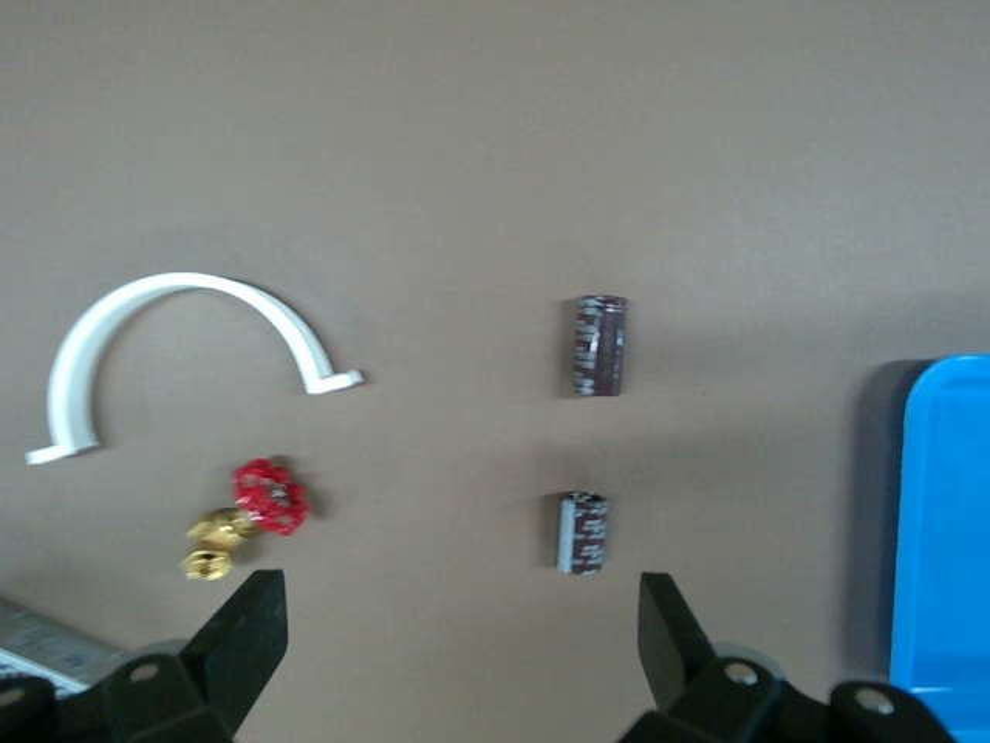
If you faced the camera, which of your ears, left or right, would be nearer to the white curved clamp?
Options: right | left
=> right
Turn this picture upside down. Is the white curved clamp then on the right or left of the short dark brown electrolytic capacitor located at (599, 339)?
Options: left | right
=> right
